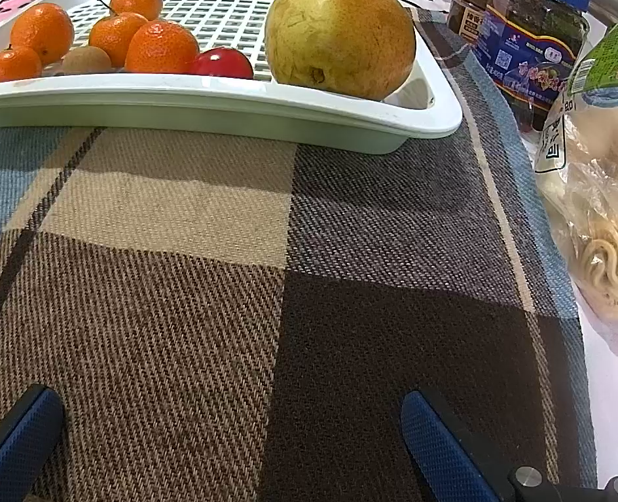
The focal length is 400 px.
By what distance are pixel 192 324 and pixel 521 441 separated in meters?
0.117

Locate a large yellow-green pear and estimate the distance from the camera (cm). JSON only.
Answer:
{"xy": [340, 35], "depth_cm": 14.3}

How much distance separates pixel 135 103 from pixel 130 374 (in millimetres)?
108

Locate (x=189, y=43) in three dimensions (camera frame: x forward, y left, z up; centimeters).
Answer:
(17.1, 5.3, 10.2)

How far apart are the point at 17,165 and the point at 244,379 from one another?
151 mm

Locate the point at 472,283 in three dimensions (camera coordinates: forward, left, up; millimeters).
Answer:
(150, -65, -12)

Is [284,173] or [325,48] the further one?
[284,173]

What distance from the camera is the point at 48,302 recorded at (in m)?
0.114

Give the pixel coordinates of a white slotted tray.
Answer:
[165, 111]

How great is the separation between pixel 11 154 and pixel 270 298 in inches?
6.01

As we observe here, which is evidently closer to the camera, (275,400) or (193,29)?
(275,400)

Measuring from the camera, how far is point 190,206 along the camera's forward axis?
0.495ft

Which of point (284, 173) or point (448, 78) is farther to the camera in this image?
point (448, 78)

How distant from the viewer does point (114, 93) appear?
141 mm

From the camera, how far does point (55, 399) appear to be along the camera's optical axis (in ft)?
0.292

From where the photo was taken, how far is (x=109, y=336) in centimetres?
11.1

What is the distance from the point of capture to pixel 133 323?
0.378 feet

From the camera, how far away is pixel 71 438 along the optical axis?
0.291ft

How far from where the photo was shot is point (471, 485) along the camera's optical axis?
0.229 ft
